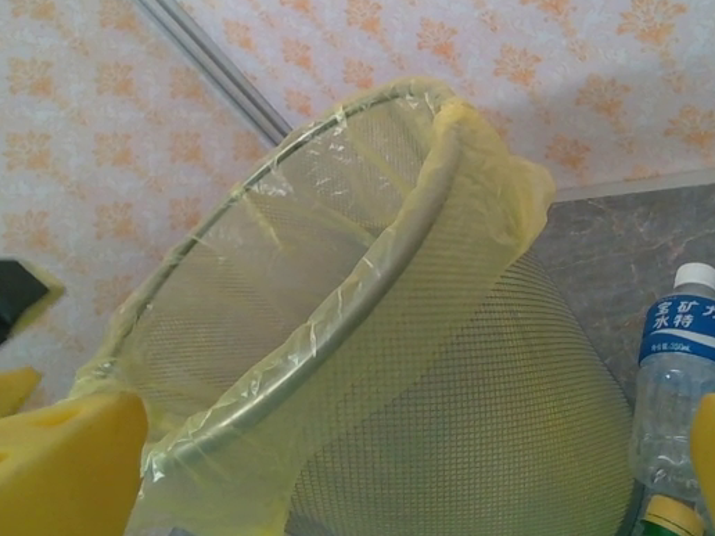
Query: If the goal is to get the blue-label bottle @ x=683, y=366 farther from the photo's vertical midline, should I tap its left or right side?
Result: left
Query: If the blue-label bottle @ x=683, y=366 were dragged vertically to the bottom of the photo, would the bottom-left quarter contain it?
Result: no
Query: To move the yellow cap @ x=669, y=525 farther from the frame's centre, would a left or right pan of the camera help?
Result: left
